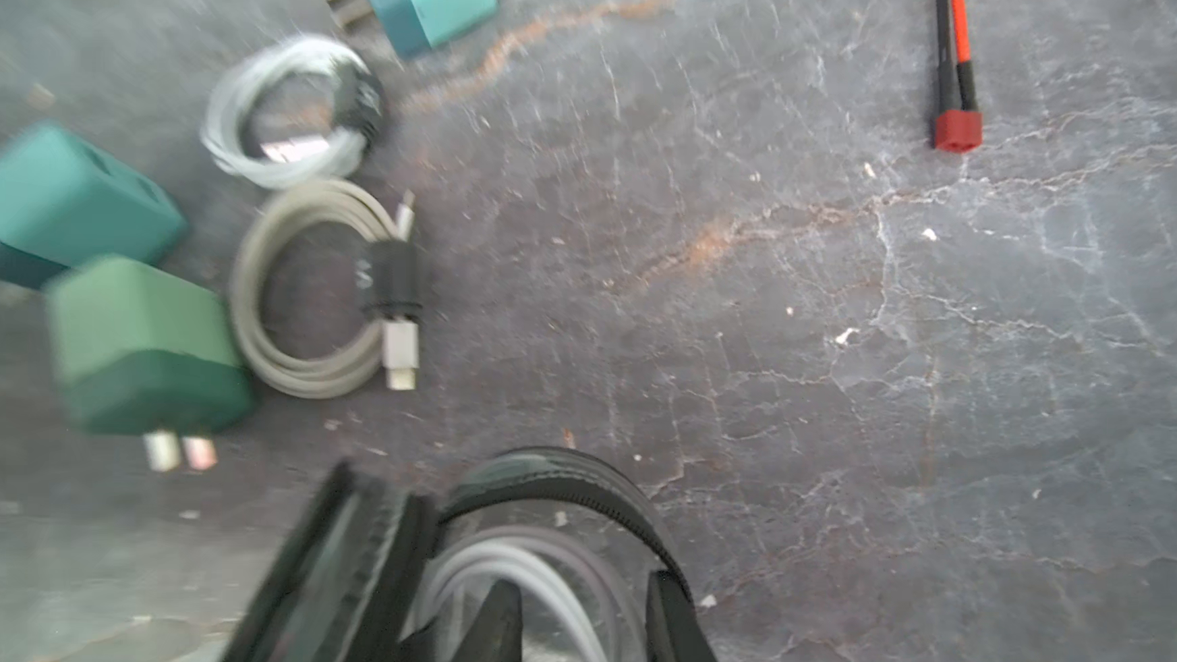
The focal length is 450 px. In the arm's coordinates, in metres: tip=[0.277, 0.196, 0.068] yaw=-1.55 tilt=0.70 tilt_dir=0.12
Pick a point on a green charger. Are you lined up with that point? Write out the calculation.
Green charger: at (144, 343)
Spot straight below the gripper: (594, 562)
Gap right in the image ≈ -0.128 m
Gap up in the image ≈ 0.060 m
Image right, in the arm's axes = (cos(yaw), sin(yaw)) = (cos(-1.55), sin(-1.55)) = (0.021, -1.000)
Image up, in the arm's axes = (-sin(yaw), cos(yaw)) = (1.000, 0.021)
Move = gap right × image right + gap up × image up = -0.128 × (0.021, -1.000) + 0.060 × (1.000, 0.021) = (0.057, 0.129) m
Target = tip + move = (0.277, 0.196) + (0.057, 0.129) = (0.334, 0.325) m
Length of the move = √(0.057² + 0.129²) = 0.141 m
Lined up (within 0.02 m)? 0.141 ≥ 0.02, so no
